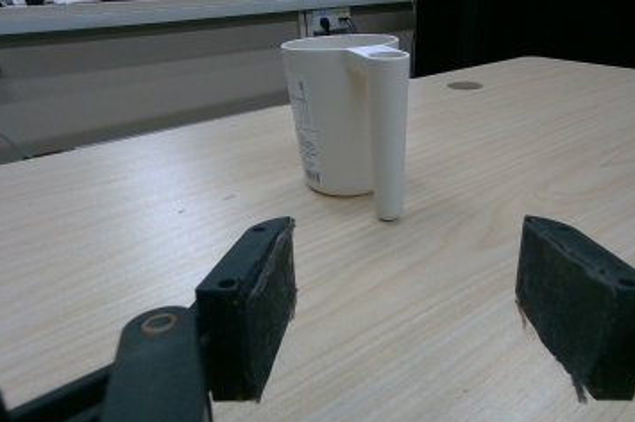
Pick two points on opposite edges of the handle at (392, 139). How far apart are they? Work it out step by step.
Physical span ≈ 8.6 cm
Edges: (377, 46), (402, 197)
Apparent span = √((402 - 377)² + (197 - 46)²) = 153 px
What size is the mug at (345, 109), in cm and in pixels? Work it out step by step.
Physical span ≈ 11.4 cm
Edges: (345, 36), (345, 194)
Apparent span = 194 - 36 = 158 px
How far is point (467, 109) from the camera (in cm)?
43.6
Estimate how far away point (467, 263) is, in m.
0.204
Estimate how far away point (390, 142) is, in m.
0.210
